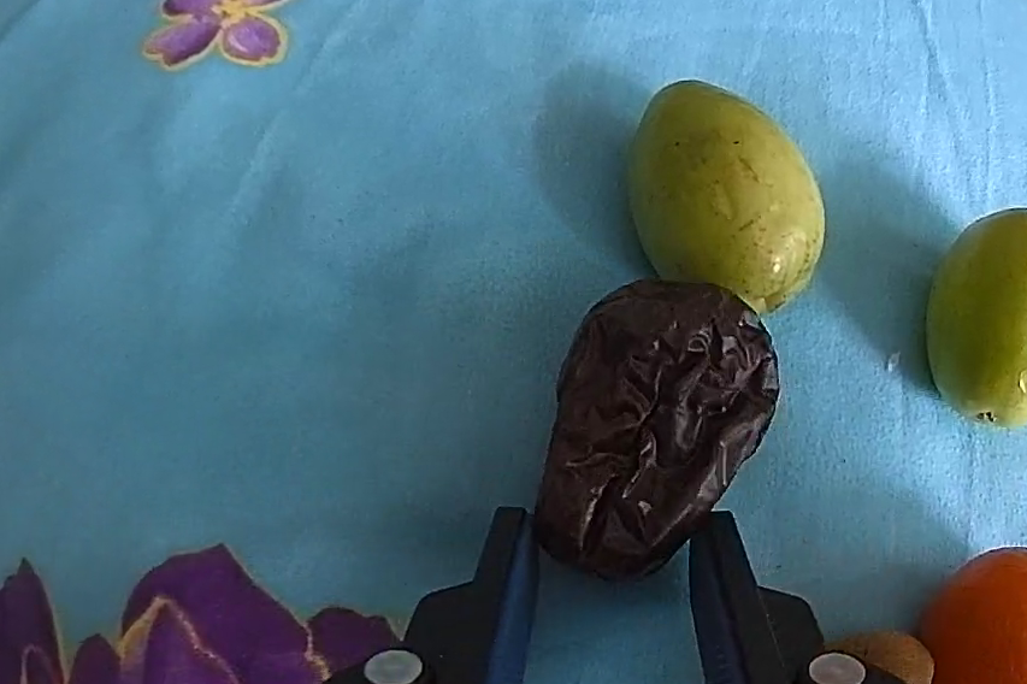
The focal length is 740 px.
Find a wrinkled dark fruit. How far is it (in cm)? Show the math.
Position in the image: (656, 428)
Edge pixels: (602, 577), (706, 284)
Size in pixels = √((706 - 602)² + (577 - 284)²) = 311 px
Real size ≈ 5.2 cm
Distance from the camera = focal length × real size / size in pixels = 740 × 5.2 / 311 = 12.4 cm
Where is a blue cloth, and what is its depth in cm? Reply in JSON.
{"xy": [112, 259], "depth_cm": 12.7}
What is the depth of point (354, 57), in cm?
16.0
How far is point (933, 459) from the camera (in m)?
0.15
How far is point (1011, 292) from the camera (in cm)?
13.9
